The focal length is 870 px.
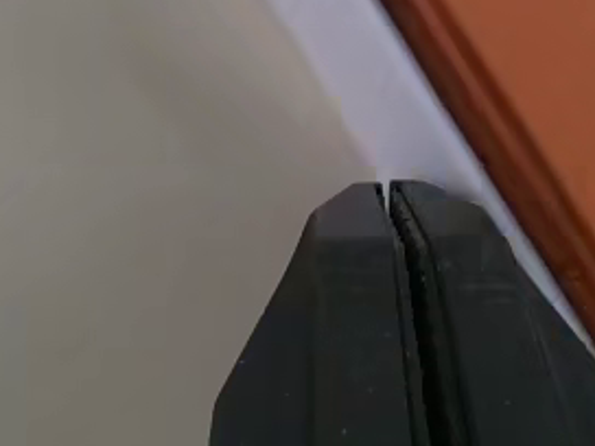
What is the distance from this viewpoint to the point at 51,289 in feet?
0.332

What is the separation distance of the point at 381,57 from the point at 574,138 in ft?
0.077

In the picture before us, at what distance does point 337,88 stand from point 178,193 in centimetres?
2.4

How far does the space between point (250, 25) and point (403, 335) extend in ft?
0.214

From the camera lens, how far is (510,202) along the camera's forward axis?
0.095 m

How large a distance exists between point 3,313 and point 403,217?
0.047m

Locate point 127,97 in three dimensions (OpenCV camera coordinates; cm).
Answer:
(-2.2, -1.6, 11.0)

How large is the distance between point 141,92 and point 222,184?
0.052 ft

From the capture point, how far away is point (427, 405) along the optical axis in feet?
0.210

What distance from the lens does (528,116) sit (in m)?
0.093

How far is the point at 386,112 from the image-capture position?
0.103 m

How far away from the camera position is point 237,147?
114mm

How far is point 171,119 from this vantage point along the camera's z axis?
4.39 inches

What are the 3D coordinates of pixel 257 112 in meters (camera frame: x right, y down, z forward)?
(-0.005, -0.015, 0.116)

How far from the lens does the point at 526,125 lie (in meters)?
0.092

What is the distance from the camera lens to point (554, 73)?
0.095m

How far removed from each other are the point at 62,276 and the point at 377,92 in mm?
43

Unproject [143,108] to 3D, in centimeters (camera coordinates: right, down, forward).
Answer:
(-2.0, -1.5, 11.1)
